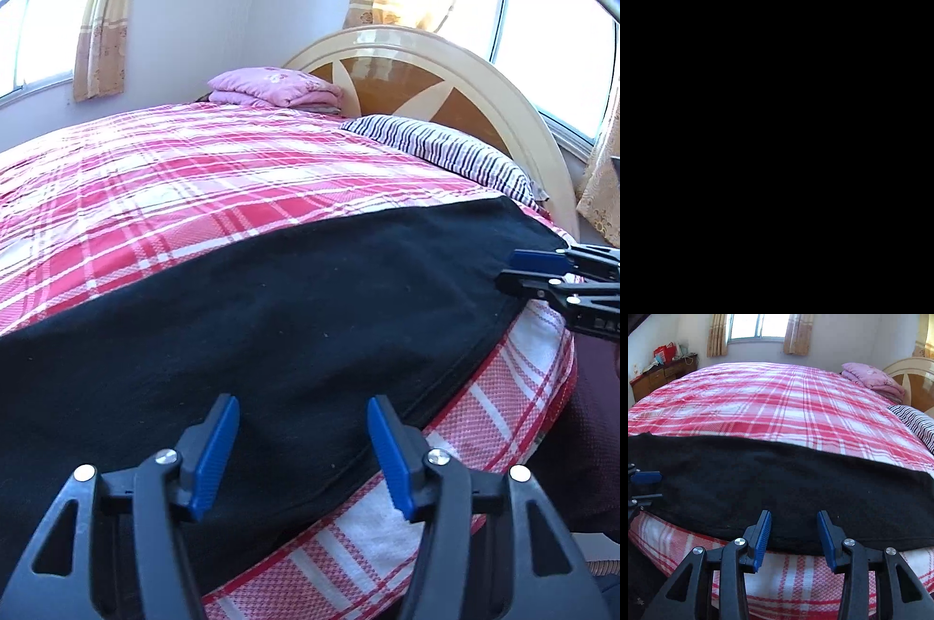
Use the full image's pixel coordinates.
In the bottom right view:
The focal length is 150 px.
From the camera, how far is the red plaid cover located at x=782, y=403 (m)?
0.379 meters
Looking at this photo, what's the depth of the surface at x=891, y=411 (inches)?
21.0 inches
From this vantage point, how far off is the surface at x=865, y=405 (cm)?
50.0 centimeters
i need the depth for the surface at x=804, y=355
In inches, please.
65.5 inches
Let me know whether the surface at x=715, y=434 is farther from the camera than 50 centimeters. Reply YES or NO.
NO
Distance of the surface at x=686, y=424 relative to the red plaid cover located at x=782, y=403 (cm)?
26.0 centimeters
